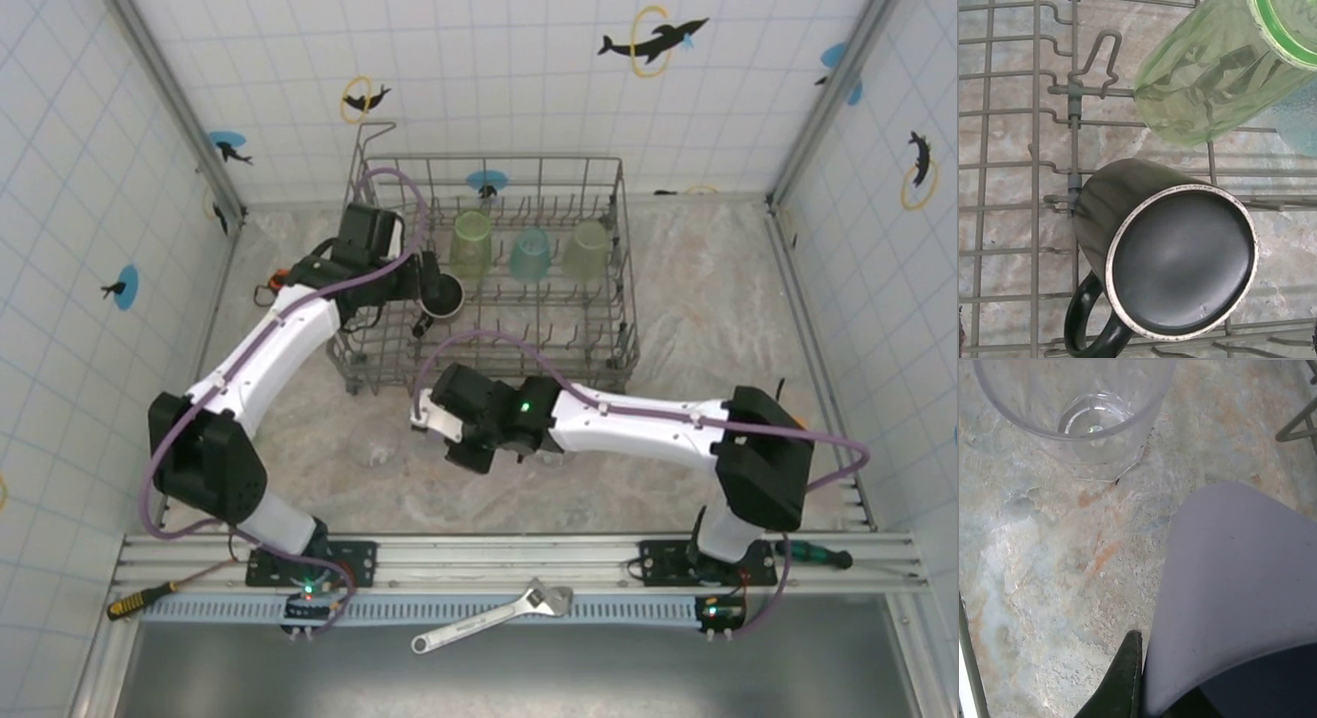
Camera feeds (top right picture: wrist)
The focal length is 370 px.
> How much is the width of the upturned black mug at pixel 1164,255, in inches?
3.3 inches
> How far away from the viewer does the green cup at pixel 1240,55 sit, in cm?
17.9 centimeters
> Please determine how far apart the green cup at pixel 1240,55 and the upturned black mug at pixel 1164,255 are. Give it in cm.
10.3 centimeters
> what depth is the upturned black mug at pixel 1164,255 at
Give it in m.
0.177 meters
